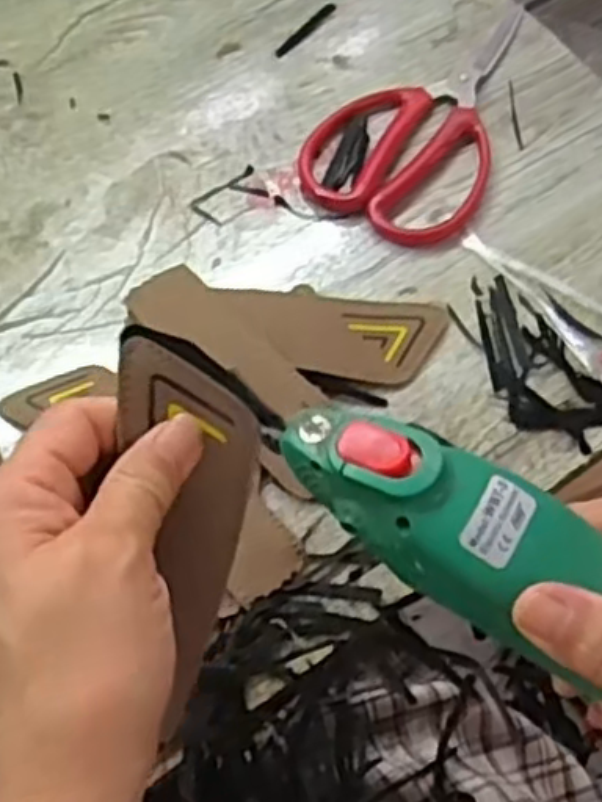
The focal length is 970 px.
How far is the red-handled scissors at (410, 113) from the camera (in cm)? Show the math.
Edges: (295, 164), (516, 36)
Physical size across the view: about 14.5 cm
Apparent size = sqrt((516 - 295)^2 + (164 - 36)^2) = 255 px
Depth = focal length * physical size / apparent size = 970 * 14.5 / 255 = 55.2 cm
